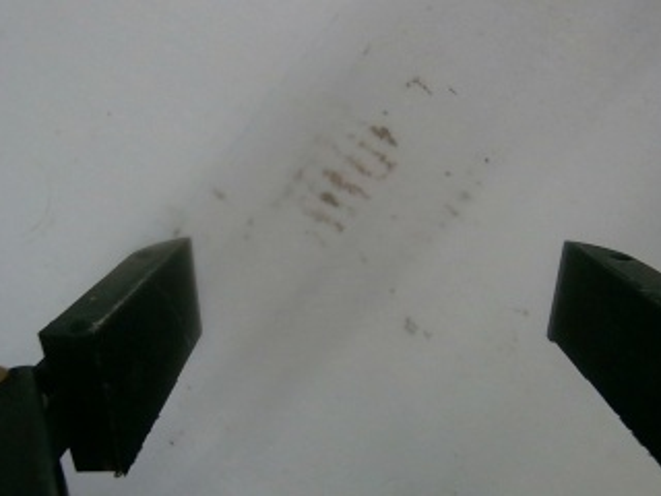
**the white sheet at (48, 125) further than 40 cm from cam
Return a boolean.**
False

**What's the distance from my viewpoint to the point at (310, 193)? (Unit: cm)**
24.5 cm

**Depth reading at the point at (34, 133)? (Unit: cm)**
25.6 cm

